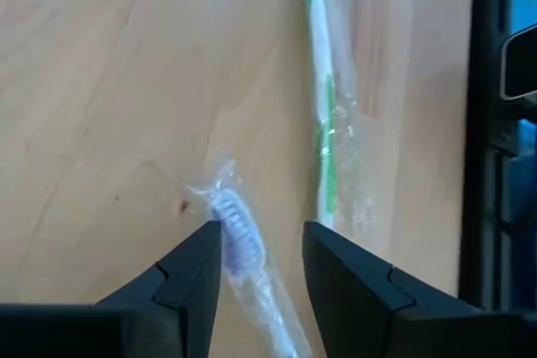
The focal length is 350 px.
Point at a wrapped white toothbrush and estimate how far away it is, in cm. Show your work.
Position in the image: (242, 261)
Opposite edges: (229, 281), (271, 264)
Size in the image = √((271 - 229)² + (281 - 264)²) = 45 px
Real size ≈ 1.8 cm
Distance from the camera = focal length × real size / size in the image = 350 × 1.8 / 45 = 14.0 cm
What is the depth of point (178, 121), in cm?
14.0
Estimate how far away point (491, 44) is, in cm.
21.7
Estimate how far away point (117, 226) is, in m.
0.124
